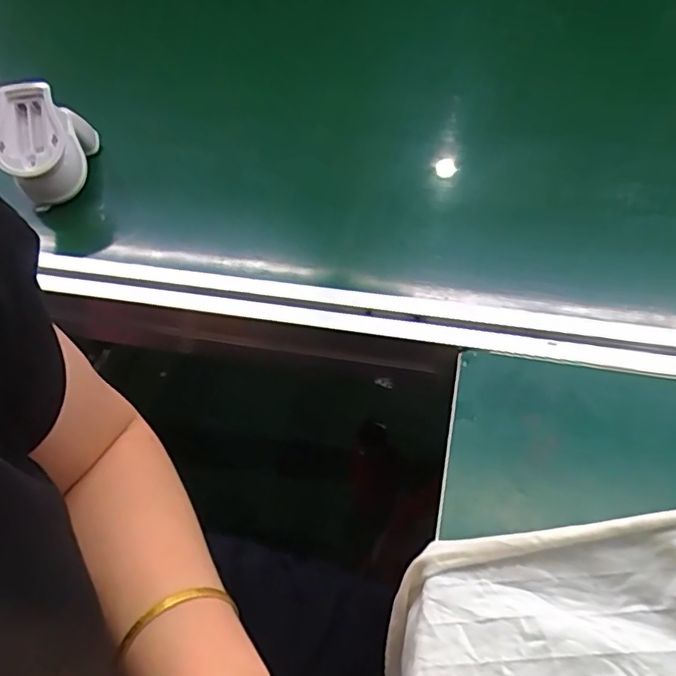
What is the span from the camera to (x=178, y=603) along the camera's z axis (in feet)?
0.926

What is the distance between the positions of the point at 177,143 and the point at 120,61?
210 mm

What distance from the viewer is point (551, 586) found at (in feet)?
0.962

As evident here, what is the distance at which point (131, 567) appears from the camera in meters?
0.304

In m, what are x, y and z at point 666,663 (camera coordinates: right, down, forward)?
(0.154, 0.153, 0.267)

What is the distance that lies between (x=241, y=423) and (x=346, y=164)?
53.6 cm

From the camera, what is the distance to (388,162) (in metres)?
0.863

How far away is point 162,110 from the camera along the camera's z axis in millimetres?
1155

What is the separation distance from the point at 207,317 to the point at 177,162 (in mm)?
841

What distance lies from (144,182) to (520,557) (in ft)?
3.662

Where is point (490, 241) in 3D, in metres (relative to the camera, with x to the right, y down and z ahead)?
(0.264, -0.168, 0.976)

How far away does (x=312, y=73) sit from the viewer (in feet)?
3.322

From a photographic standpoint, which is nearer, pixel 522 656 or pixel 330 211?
pixel 522 656

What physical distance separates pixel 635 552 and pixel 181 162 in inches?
43.56

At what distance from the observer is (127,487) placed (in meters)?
0.339

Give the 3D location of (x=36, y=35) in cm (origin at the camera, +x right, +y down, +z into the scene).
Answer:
(-61.6, -61.9, 115.2)

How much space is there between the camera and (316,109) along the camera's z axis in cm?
100.1

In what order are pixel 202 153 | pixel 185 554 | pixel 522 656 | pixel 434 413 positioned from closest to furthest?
pixel 522 656
pixel 185 554
pixel 434 413
pixel 202 153

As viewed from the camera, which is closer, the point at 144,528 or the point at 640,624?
the point at 640,624

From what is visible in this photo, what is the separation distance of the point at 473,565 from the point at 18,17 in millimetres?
1349

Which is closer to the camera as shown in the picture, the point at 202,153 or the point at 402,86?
the point at 402,86

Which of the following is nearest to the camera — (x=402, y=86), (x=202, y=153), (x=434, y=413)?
(x=402, y=86)

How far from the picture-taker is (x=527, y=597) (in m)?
0.291
